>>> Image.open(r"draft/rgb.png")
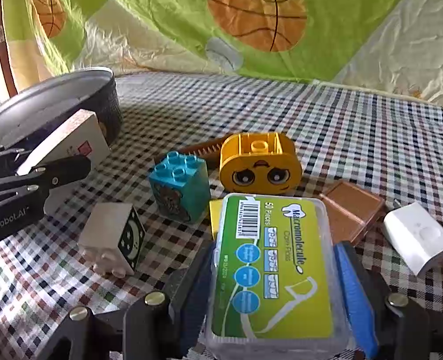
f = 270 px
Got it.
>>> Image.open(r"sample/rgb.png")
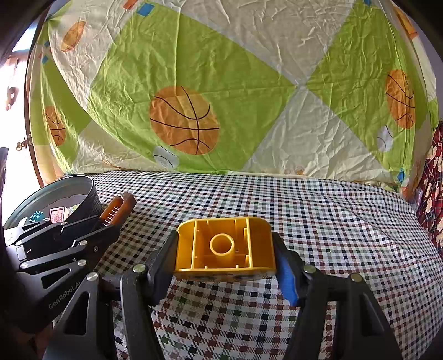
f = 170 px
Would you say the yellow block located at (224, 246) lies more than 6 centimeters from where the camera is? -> Yes.
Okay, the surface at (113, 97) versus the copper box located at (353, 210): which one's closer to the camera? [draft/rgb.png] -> copper box located at (353, 210)
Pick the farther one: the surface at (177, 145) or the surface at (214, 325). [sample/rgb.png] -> surface at (177, 145)
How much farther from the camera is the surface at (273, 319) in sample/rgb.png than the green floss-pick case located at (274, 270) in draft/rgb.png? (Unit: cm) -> 2.3
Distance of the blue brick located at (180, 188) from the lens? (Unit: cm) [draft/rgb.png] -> 17.8
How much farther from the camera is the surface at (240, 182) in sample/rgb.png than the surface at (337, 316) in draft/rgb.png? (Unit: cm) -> 28.4
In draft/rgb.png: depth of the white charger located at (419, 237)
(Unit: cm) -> 13.7
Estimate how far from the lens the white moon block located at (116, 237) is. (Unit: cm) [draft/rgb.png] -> 15.5
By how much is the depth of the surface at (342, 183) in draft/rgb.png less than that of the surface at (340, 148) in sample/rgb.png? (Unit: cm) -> 11.1
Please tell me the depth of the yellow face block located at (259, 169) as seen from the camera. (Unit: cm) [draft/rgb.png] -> 19.6
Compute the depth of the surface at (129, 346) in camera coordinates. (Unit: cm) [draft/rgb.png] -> 5.9
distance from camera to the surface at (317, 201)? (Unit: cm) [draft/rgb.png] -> 12.5
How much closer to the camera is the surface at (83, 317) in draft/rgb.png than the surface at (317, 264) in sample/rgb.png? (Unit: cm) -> 10.3
